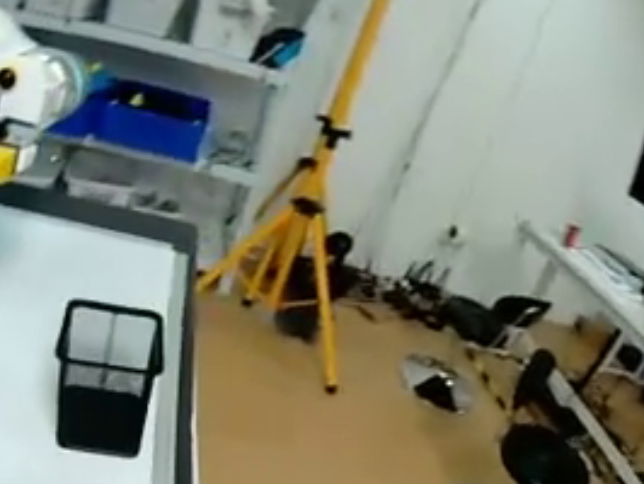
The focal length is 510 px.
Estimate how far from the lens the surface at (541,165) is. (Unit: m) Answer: around 2.89 metres
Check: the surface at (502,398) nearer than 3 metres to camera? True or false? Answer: true
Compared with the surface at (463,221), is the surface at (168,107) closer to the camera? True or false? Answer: true
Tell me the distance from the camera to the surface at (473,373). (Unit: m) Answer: around 2.37 metres
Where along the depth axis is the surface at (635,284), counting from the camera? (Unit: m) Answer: around 2.03 metres
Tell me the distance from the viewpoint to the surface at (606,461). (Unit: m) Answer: around 2.06 metres
